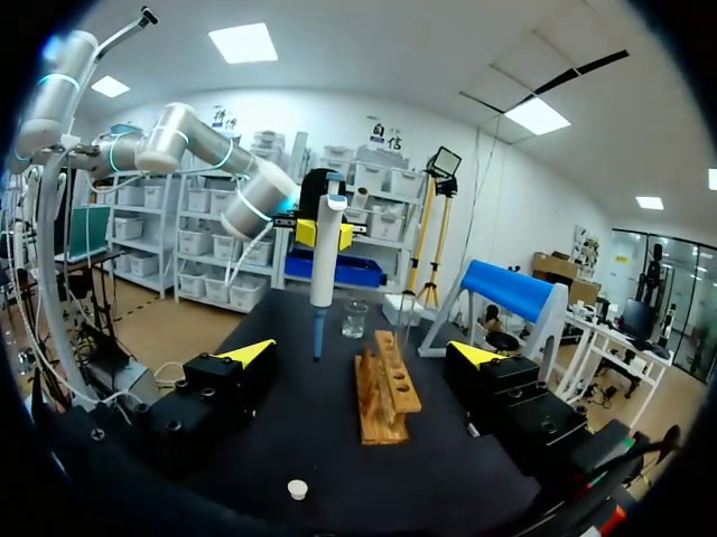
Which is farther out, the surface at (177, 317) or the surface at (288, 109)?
surface at (288, 109)

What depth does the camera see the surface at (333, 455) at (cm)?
24

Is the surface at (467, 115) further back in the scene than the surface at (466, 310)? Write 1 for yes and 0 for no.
0

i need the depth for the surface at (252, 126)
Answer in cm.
222

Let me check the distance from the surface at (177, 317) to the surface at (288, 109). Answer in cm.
252

